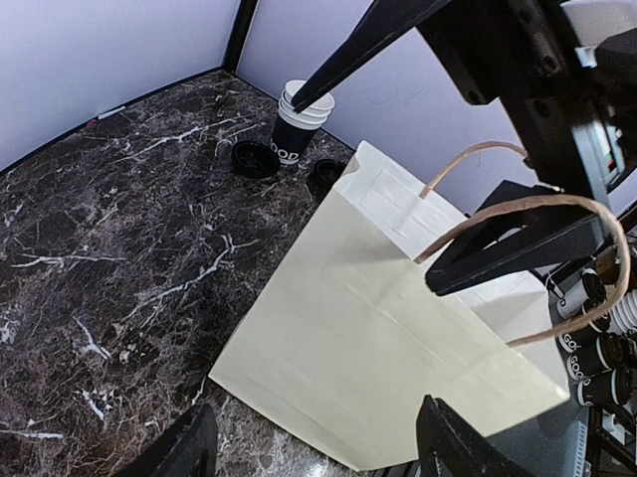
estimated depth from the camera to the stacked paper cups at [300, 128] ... 22 inches.
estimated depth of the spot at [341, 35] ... 26 inches.
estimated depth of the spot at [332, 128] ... 32 inches.
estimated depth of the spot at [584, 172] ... 4 inches.
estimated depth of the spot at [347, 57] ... 4 inches.
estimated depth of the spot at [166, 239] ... 18 inches.
